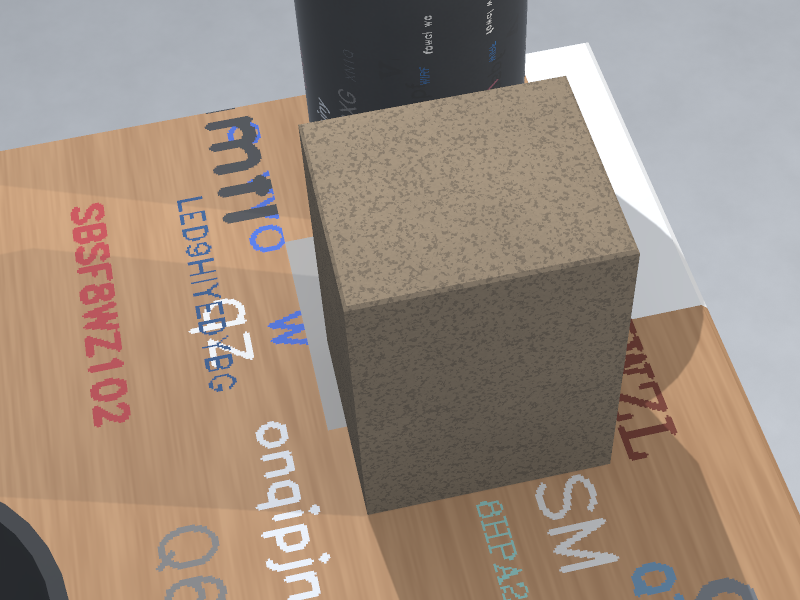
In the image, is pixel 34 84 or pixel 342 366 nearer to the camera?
pixel 342 366

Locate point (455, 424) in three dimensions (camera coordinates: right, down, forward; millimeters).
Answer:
(14, 31, 357)

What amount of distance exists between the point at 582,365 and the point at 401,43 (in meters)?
0.10

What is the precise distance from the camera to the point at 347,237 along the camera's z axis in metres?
0.33

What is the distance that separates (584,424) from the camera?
1.216 feet

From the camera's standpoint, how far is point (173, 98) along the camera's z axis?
151.9cm

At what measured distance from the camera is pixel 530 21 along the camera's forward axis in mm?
1569

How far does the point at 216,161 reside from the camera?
464mm

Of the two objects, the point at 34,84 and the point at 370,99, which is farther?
the point at 34,84

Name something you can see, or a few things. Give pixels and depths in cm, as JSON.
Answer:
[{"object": "box", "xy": [470, 289], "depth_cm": 31.6}]

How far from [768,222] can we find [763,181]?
5.3cm

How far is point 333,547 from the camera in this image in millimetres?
378

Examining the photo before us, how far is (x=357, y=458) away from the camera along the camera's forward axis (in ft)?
1.24

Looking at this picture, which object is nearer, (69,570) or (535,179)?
(535,179)

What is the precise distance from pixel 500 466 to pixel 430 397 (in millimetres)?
42

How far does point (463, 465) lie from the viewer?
37.4 centimetres

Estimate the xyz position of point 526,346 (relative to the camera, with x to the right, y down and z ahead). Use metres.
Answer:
(0.029, 0.011, 0.338)

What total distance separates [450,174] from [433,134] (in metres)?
0.01
